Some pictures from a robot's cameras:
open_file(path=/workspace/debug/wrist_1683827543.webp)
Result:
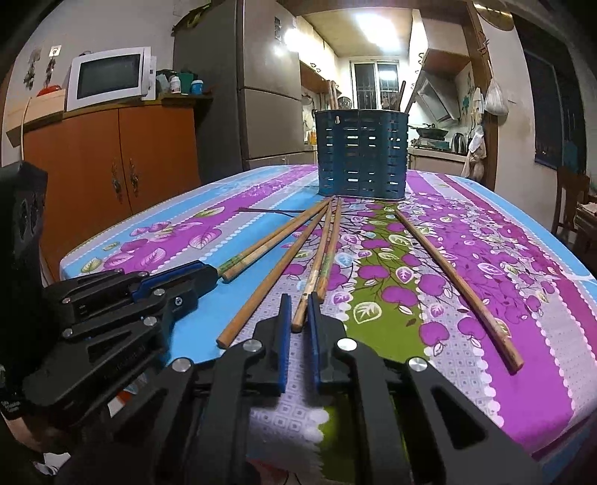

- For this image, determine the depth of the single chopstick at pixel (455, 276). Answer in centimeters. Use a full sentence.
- In camera coordinates, the single chopstick at pixel (455, 276) has a depth of 13.9 cm.
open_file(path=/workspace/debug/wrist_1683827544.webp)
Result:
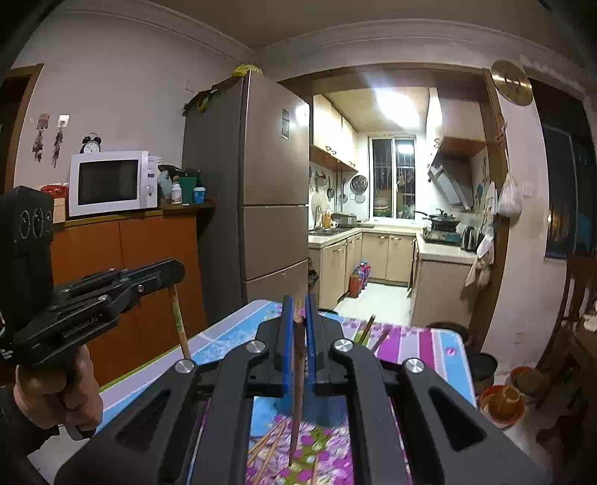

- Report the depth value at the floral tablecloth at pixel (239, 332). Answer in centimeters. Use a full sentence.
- Along the camera's viewing axis, the floral tablecloth at pixel (239, 332) is 65.6 cm out.
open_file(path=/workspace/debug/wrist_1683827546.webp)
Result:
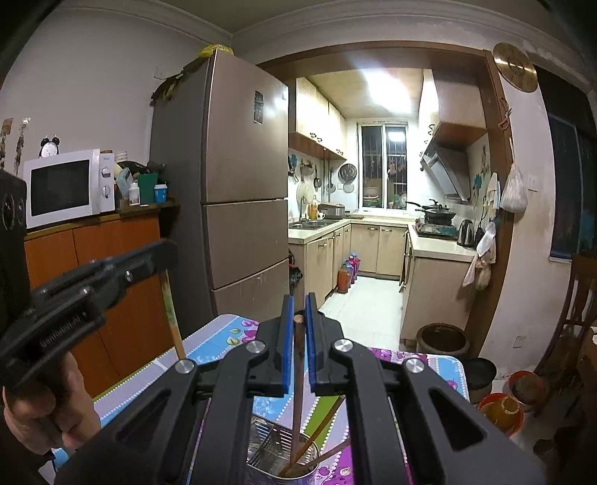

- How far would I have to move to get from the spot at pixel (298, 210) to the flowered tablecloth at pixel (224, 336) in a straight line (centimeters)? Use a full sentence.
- Going straight from the spot at pixel (298, 210) to the flowered tablecloth at pixel (224, 336) covers 225.6 cm.
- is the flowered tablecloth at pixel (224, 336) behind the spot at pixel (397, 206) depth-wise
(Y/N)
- N.
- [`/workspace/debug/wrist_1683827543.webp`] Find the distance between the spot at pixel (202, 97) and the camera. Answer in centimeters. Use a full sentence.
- The distance between the camera and the spot at pixel (202, 97) comes out to 85.2 cm.
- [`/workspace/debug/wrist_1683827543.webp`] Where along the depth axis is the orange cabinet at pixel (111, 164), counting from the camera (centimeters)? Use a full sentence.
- The orange cabinet at pixel (111, 164) sits 58.2 cm from the camera.
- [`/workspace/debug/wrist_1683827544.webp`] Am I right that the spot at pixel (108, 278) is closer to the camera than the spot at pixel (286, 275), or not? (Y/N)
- Y.
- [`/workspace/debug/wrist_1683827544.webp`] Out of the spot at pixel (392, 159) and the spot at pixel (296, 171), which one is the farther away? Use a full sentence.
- As for the spot at pixel (392, 159) and the spot at pixel (296, 171), the farther away is the spot at pixel (392, 159).
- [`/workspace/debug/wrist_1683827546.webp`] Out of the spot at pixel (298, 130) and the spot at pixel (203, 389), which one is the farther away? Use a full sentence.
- Depth comparison of the spot at pixel (298, 130) and the spot at pixel (203, 389): the farther is the spot at pixel (298, 130).
